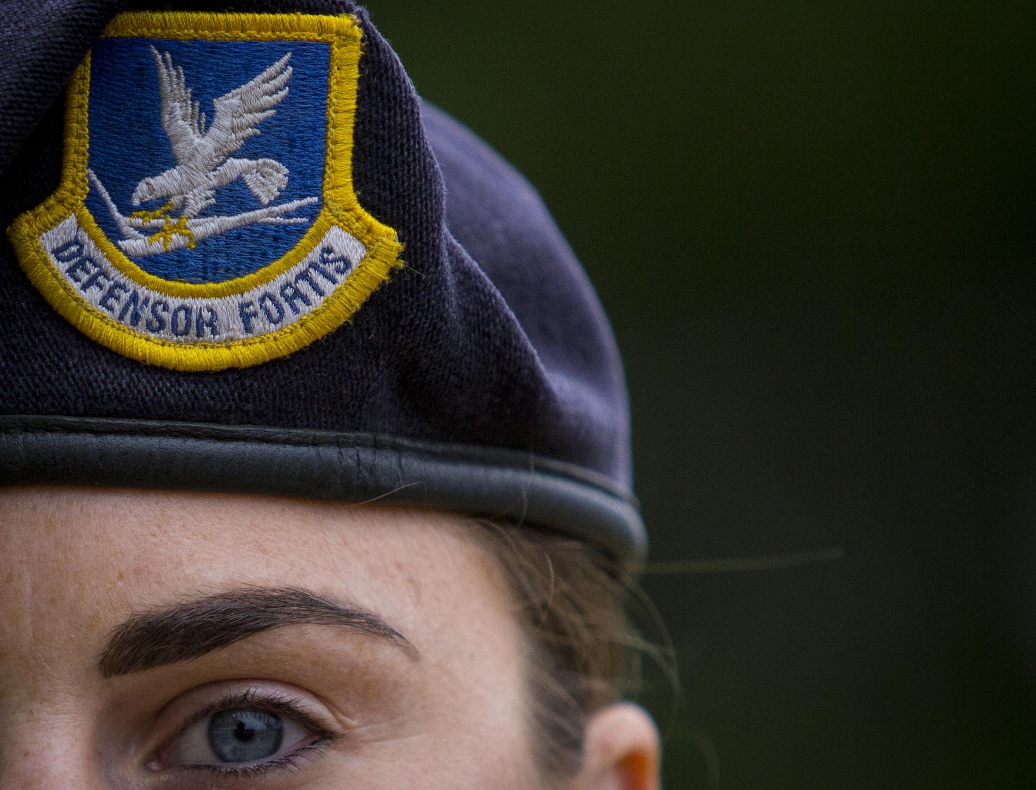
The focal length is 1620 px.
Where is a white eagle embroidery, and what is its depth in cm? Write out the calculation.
Pixel: (206, 162)
Edges: (140, 255), (289, 53)
Size in the image = sqrt((289 - 140)**2 + (255 - 53)**2) = 251 px
Real size ~ 4.0 cm
Depth = focal length * real size / size in the image = 1620 * 4.0 / 251 = 25.8 cm
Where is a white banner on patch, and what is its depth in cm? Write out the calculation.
Pixel: (201, 310)
Edges: (52, 264), (331, 292)
Size in the image = sqrt((331 - 52)**2 + (292 - 264)**2) = 280 px
Real size ~ 4.5 cm
Depth = focal length * real size / size in the image = 1620 * 4.5 / 280 = 26.0 cm
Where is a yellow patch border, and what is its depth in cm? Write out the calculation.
Pixel: (327, 216)
Edges: (82, 331), (358, 67)
Size in the image = sqrt((358 - 82)**2 + (331 - 67)**2) = 382 px
Real size ~ 6.1 cm
Depth = focal length * real size / size in the image = 1620 * 6.1 / 382 = 25.9 cm
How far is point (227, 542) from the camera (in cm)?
26.3
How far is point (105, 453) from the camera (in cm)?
25.8
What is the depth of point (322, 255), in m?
0.258
